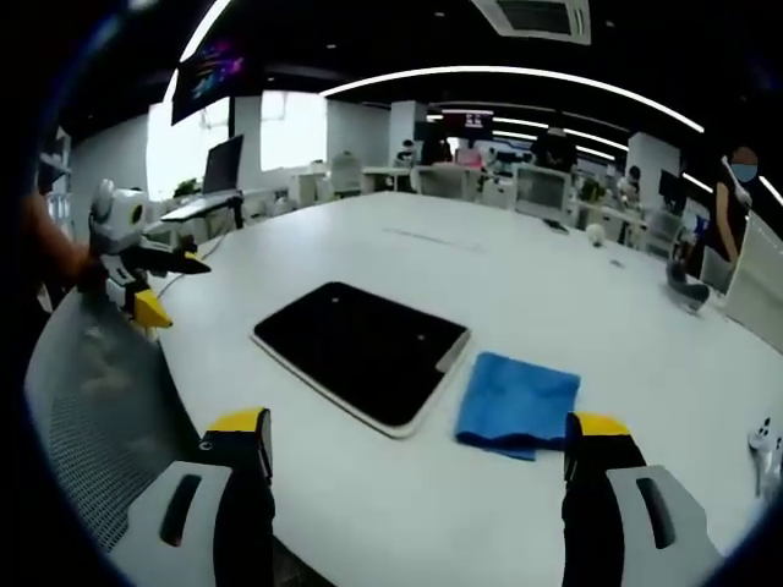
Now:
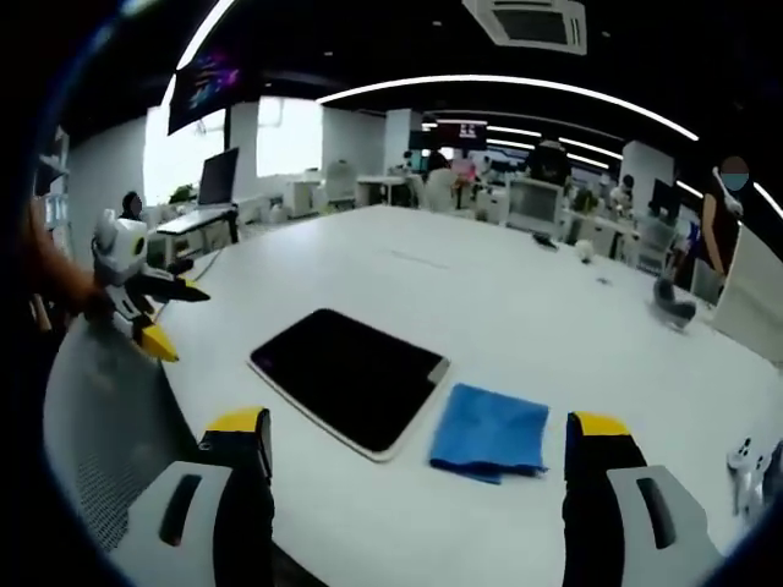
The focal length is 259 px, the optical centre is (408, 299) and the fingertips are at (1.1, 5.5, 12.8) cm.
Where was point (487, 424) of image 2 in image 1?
[517, 394]
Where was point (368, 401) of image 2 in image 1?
[385, 373]
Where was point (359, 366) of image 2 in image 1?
[373, 337]
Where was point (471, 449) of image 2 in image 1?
[502, 420]
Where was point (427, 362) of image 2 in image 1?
[449, 333]
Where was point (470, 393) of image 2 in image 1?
[496, 361]
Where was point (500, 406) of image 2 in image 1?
[530, 375]
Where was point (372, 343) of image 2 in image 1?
[388, 314]
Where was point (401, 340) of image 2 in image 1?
[420, 311]
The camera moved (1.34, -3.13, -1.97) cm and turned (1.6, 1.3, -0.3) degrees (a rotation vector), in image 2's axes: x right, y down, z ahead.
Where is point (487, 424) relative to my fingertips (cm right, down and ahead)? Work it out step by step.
Match in image 1: (517, 394)
Lens distortion: too large to triangulate
Depth by eye ≈ 21.9 cm
Right of the camera ≈ 7.6 cm
Down from the camera ≈ 12.0 cm
Offset = (right, down, depth) - fingertips = (7.6, 12.0, 21.9) - (1.1, 5.5, 12.8) = (6.5, 6.5, 9.1) cm
Between the fingers? no
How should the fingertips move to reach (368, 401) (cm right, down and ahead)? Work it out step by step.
Match in image 1: (385, 373)
Lens distortion: too large to triangulate
Depth by eye ≈ 25.6 cm
Right of the camera ≈ -4.1 cm
Down from the camera ≈ 10.8 cm
Offset = (right, down, depth) - fingertips = (-4.1, 10.8, 25.6) - (1.1, 5.5, 12.8) = (-5.2, 5.3, 12.8) cm
Between the fingers? no
